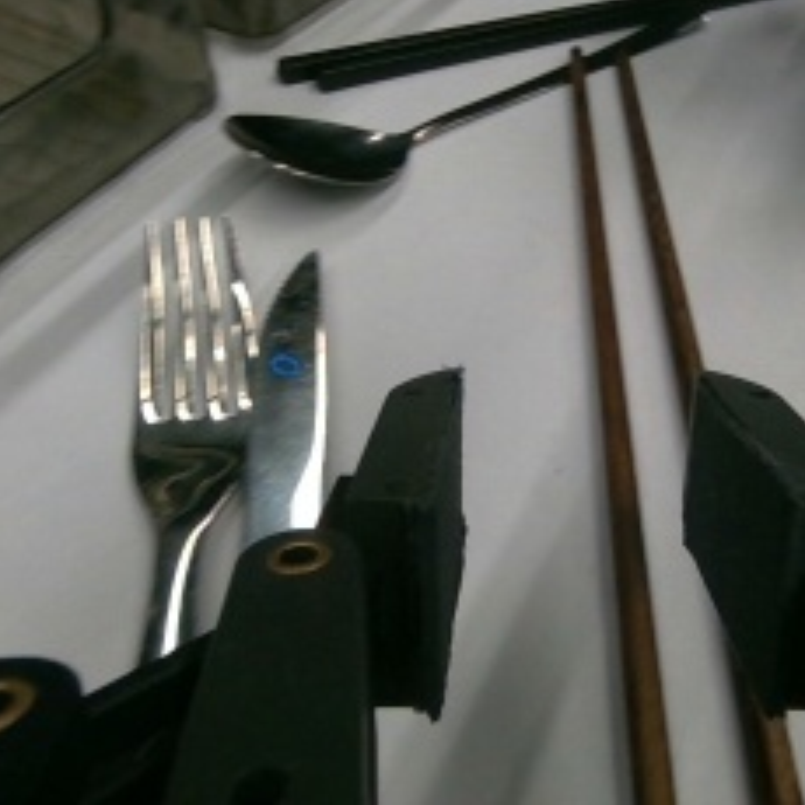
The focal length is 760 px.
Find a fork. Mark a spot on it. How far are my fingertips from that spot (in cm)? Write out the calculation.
Where the fingertips would meet: at (575, 435), depth: about 11.4 cm
Fork: at (197, 327), depth: about 16.4 cm
Forward = object depth - fingertip depth = 16.4 - 11.4 = 5.0 cm
Right of the fingertips: about -7.8 cm
Down from the fingertips: about -2.0 cm
Straight-line distance = sqrt(forward^2 + right^2 + down^2) = sqrt(5.0^2 + (-7.8)^2 + (-2.0)^2) = 9.5 cm
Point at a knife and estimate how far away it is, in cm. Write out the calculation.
Position in the image: (285, 435)
Edges: (257, 399), (323, 399)
Apparent size = 323 - 257 = 66 px
True size: about 1.3 cm
Depth = focal length * true size / apparent size = 760 * 1.3 / 66 = 15.0 cm
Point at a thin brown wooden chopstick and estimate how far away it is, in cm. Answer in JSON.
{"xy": [631, 579], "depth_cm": 14.0}
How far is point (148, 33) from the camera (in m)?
0.18
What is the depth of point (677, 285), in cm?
18.6
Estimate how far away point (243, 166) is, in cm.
20.3
